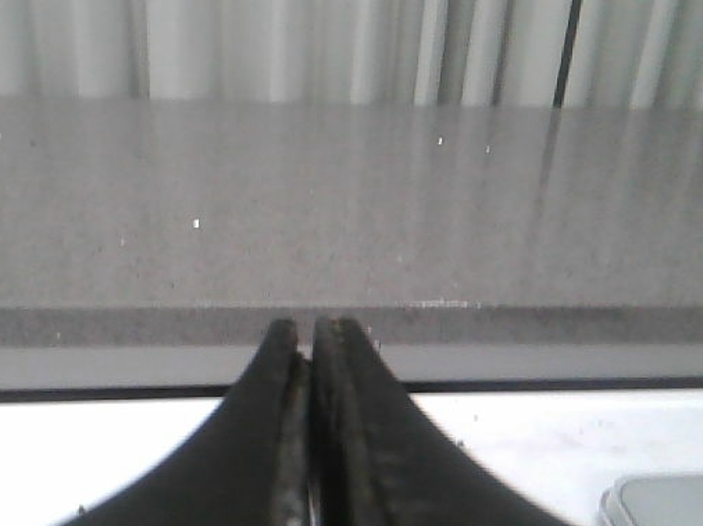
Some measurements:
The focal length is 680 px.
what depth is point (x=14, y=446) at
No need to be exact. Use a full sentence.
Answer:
In this image, the depth of point (x=14, y=446) is roughly 52 cm.
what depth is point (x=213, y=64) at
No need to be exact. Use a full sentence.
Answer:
In this image, the depth of point (x=213, y=64) is roughly 110 cm.
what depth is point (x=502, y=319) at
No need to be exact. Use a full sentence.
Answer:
In this image, the depth of point (x=502, y=319) is roughly 57 cm.
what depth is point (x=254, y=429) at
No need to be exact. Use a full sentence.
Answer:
In this image, the depth of point (x=254, y=429) is roughly 8 cm.
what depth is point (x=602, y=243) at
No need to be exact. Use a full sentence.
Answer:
In this image, the depth of point (x=602, y=243) is roughly 68 cm.
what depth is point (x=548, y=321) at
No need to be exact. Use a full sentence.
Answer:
In this image, the depth of point (x=548, y=321) is roughly 57 cm.
